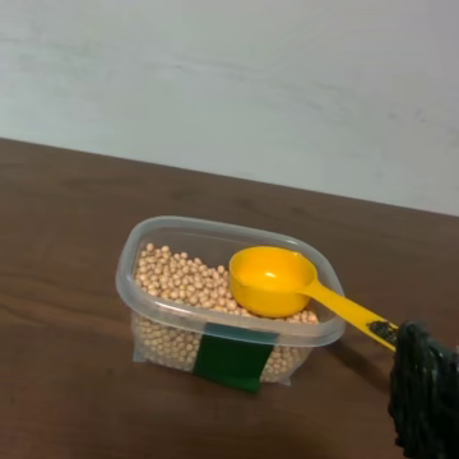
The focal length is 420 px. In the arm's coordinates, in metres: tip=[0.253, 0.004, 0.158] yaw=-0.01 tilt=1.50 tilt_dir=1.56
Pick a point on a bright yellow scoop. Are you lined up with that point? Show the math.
Bright yellow scoop: pixel (274, 276)
Going straight down, the gripper lands: below the image
Gap right in the image: about 0.088 m
Gap up in the image: about 0.201 m
Image right, in the arm's axes = (cos(yaw), sin(yaw)) = (cos(-0.01), sin(-0.01)) = (1.000, -0.010)
Image up, in the arm's axes = (-sin(yaw), cos(yaw)) = (0.010, 1.000)
Move = gap right * image right + gap up * image up = 0.088 * (1.000, -0.010) + 0.201 * (0.010, 1.000) = (0.090, 0.200) m
Goal = tip + move = (0.253, 0.004) + (0.090, 0.200) = (0.343, 0.204) m
Distance to move = sqrt(0.090^2 + 0.200^2) = 0.219 m
Lined up (within 0.02 m)? 0.219 >= 0.02, so no
